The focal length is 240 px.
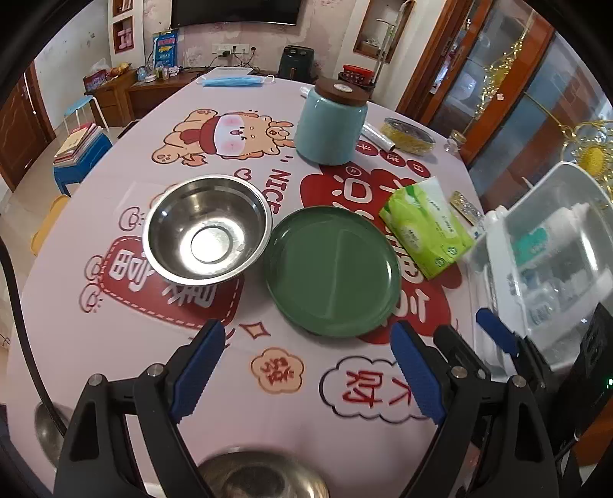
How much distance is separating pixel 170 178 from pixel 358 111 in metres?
0.312

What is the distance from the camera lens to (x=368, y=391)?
0.769 feet

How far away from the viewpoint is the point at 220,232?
29.2 centimetres

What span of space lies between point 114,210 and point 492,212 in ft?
2.108

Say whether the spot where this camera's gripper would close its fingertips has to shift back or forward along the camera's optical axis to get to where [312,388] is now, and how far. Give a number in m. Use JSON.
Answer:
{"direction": "forward", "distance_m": 0.097}

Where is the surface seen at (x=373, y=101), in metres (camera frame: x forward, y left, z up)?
(1.457, -0.520, 1.217)

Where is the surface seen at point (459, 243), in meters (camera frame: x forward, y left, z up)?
(0.286, -0.220, 0.024)

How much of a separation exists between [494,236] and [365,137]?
0.348 meters

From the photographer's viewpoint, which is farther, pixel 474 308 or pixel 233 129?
pixel 233 129

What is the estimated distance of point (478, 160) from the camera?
0.512 metres

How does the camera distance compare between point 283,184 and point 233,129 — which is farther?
point 233,129

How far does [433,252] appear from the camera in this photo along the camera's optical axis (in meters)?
0.282

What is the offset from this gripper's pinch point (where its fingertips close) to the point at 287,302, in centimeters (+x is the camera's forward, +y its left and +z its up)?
(12.6, 2.0, -1.1)

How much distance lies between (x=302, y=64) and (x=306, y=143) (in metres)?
1.421

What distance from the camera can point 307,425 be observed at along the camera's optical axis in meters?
0.206

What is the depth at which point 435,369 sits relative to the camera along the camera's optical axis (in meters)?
0.075

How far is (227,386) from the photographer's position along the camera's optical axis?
21.2cm

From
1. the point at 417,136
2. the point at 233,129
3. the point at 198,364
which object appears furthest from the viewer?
the point at 417,136

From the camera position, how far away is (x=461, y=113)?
2.192 feet

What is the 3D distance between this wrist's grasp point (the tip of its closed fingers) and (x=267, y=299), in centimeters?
14.2

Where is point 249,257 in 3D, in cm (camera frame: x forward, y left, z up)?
(23.1, 5.6, 0.2)

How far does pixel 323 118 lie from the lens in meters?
0.310

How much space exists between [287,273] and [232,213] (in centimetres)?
10.8

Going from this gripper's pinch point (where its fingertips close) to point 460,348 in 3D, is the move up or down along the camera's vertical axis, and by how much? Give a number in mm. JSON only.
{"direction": "down", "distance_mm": 23}

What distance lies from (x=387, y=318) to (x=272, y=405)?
0.577ft

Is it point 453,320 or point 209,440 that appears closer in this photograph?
point 209,440

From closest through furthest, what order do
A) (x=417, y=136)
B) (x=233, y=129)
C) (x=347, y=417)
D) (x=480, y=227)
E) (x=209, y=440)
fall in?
(x=209, y=440)
(x=347, y=417)
(x=480, y=227)
(x=233, y=129)
(x=417, y=136)
